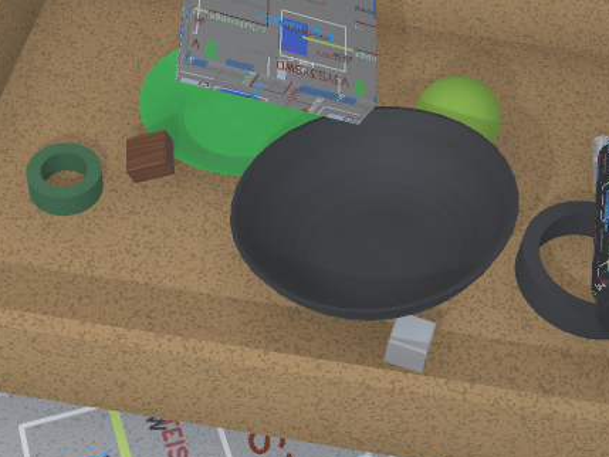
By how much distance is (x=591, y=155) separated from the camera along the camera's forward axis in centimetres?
82.4

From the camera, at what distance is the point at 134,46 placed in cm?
86.2

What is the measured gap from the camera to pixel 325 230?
0.753 meters

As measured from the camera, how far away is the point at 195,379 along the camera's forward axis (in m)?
0.623

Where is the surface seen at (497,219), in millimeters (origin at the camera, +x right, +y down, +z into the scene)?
(123, -6, 701)

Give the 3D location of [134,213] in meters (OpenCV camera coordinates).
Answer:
(-0.118, -0.010, 0.756)

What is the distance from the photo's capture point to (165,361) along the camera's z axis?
2.009ft

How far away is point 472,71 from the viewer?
2.863 feet

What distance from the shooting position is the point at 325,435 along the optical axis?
651mm

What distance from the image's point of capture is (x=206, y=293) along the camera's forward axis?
719 mm

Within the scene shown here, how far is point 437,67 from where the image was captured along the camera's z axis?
34.37 inches

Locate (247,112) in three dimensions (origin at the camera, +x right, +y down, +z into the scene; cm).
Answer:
(-4.3, -8.7, 81.9)
